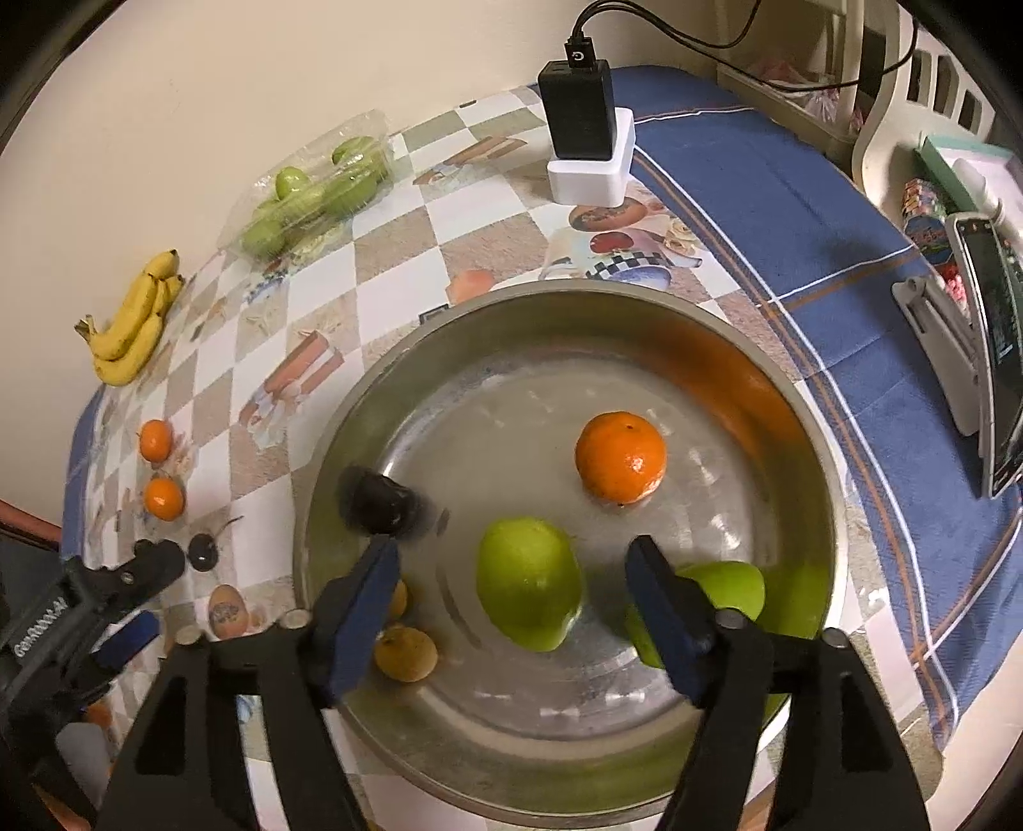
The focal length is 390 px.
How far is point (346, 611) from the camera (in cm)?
7.4
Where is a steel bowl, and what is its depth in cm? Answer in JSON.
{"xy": [474, 411], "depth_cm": 19.4}
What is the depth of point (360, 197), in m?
0.28
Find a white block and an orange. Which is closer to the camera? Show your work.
White block: pixel (577, 183), depth ~ 21.4 cm
Orange: pixel (619, 451), depth ~ 14.1 cm
Depths: 14.1 < 21.4
Closer: orange
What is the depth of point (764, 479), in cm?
14.3
